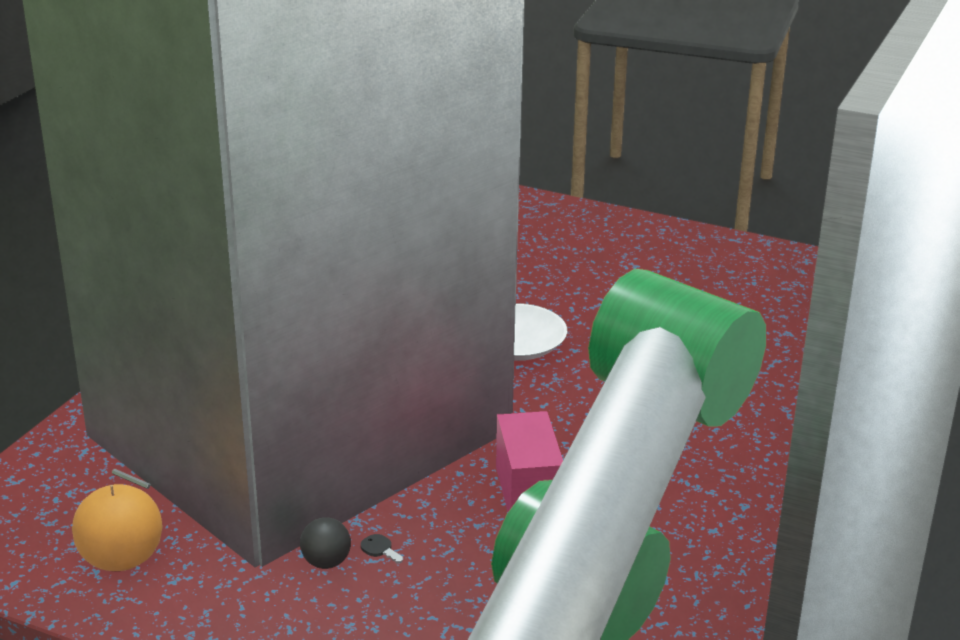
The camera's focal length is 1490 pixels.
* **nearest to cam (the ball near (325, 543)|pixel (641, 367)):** Pixel (641, 367)
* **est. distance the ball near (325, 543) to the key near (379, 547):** 0.06 m
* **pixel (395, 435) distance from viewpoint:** 1.37 m
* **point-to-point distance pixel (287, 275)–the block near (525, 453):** 0.30 m
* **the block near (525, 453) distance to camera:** 1.35 m
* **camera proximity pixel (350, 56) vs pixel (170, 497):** Pixel (350, 56)
